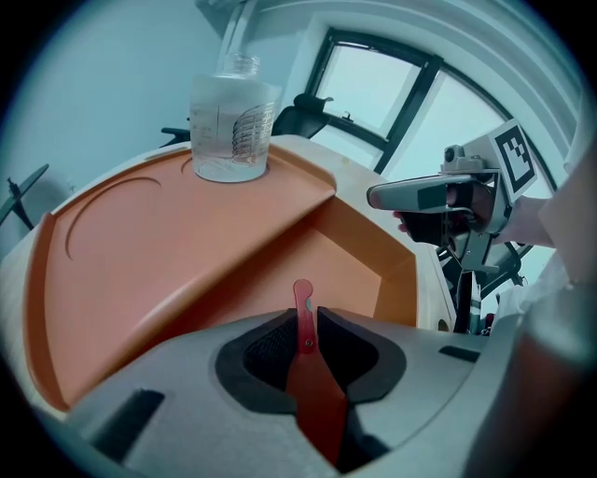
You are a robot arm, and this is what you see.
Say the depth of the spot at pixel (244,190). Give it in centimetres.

Approx. 9.8 centimetres

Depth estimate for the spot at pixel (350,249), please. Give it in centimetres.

Approx. 16.8 centimetres

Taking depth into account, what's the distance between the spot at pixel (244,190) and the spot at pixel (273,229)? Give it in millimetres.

Approx. 42 millimetres

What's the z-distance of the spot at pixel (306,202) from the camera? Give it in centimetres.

Approx. 11.2 centimetres

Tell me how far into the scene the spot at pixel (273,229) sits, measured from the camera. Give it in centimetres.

Approx. 8.4 centimetres

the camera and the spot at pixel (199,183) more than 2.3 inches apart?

Yes

